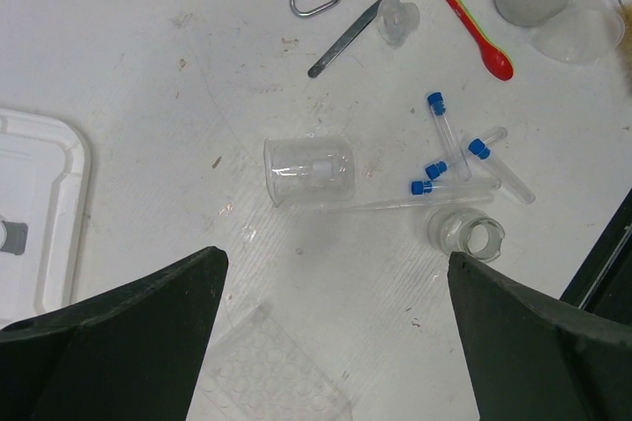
how far r the fingers from the small vial seen at x=465, y=231
A rough figure will do.
approx. 16 centimetres
